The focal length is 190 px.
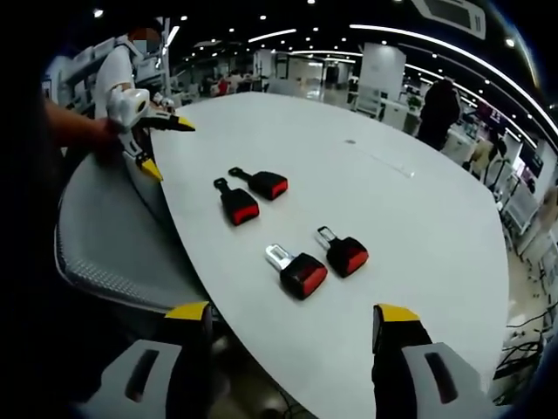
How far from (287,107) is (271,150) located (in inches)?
26.85

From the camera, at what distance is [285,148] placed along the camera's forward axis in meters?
0.537

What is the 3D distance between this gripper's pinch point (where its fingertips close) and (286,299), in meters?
0.110

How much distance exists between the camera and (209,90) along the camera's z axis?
4.007 meters

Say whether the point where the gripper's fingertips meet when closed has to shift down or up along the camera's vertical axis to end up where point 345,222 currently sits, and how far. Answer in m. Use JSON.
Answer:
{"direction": "up", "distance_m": 0.051}

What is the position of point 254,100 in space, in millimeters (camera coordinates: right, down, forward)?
(-232, -881, 1200)

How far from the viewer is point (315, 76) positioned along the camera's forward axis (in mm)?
3925

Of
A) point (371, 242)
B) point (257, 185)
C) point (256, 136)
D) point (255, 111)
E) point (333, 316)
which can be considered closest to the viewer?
point (333, 316)

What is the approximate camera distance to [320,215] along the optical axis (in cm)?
33.9

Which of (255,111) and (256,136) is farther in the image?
(255,111)

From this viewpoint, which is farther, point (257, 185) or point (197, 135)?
point (197, 135)

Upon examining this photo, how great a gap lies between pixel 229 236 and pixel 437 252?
407 millimetres

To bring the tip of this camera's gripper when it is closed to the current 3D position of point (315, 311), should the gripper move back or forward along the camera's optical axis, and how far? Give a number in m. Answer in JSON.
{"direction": "forward", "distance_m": 0.089}

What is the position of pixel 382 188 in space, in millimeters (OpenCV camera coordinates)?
(245, -69, 416)

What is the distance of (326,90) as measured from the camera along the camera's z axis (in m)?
4.125

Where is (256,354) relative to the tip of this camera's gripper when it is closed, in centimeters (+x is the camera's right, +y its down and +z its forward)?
(-3.7, 10.0, 4.5)

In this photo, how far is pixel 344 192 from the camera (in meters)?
0.392

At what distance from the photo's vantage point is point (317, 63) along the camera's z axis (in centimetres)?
363.8

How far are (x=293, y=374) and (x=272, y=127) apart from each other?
0.764 meters

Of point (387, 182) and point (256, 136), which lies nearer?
point (387, 182)

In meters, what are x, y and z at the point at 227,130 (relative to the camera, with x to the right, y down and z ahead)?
(-0.230, -0.350, 0.671)

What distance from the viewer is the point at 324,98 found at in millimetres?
3977

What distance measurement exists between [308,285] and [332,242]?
0.089 m

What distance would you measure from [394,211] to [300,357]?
1.119 feet

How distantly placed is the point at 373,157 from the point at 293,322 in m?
0.551

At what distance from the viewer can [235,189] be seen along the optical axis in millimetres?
341

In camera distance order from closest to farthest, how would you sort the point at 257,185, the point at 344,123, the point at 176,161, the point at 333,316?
the point at 333,316, the point at 257,185, the point at 176,161, the point at 344,123
